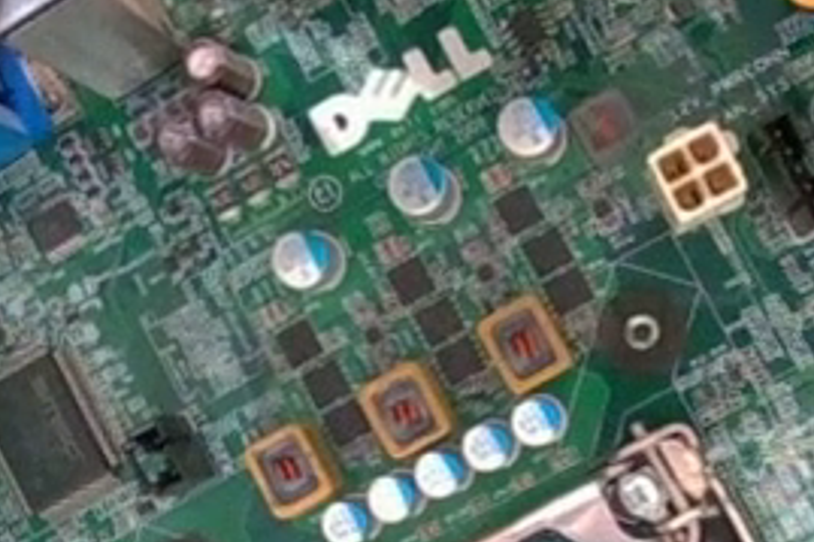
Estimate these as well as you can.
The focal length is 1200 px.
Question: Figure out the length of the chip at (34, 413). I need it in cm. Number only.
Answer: 2.2

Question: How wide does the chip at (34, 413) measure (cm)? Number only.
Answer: 1.5

